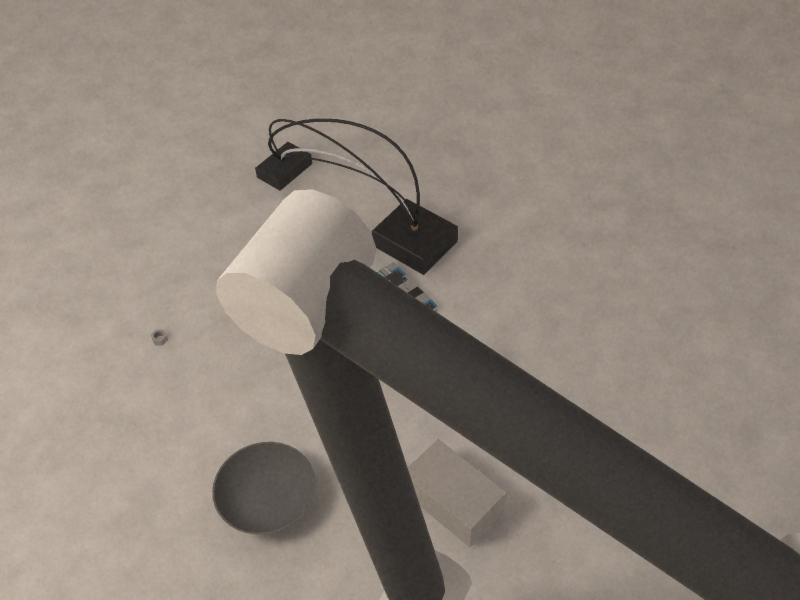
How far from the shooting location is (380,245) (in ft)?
6.169

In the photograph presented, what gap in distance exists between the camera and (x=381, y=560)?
111.6cm

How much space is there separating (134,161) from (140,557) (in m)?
0.895

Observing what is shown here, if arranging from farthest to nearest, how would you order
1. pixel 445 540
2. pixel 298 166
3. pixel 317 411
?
pixel 298 166
pixel 445 540
pixel 317 411

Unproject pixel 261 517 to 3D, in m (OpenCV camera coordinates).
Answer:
(-0.216, 0.339, 1.544)

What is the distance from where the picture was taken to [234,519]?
1524 millimetres

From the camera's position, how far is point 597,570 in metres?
1.480

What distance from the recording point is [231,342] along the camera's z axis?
1765mm

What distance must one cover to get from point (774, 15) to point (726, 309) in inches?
36.46

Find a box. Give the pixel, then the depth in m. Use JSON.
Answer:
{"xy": [456, 492], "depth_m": 1.498}

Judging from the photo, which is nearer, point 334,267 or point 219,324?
point 334,267

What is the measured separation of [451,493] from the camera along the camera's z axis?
1497 mm

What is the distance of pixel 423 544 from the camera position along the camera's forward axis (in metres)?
1.122

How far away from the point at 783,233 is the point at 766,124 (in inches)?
12.41

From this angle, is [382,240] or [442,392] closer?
[442,392]

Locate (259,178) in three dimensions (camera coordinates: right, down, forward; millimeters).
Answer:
(-287, -248, 2022)

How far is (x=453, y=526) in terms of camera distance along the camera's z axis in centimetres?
150.3

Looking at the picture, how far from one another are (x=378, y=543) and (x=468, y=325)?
74.0 centimetres
